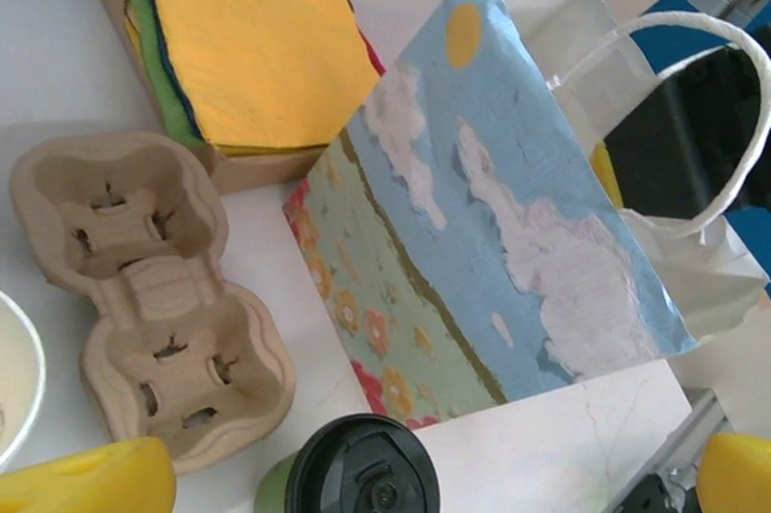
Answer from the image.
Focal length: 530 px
- Please say whether the paper bag located at column 492, row 255 lies to the right of the robot's hand.
A) No
B) Yes
- B
- Tell me the along-axis distance from the gripper's tips to the takeout coffee located at column 361, row 498.
A) 0.245 meters
B) 0.116 meters
- B
- If the end effector should aim straight at the takeout coffee located at column 361, row 498, what in-plane move is needed?
A) left: 0.034 meters, down: 0.145 meters
B) right: 0.034 meters, down: 0.145 meters
C) right: 0.034 meters, up: 0.145 meters
D) left: 0.034 meters, up: 0.145 meters
- A
- Forward gap along the gripper's pointing direction between gripper tips and the paper bag located at column 492, row 255?
A) 0.096 meters
B) 0.050 meters
C) 0.187 meters
- C
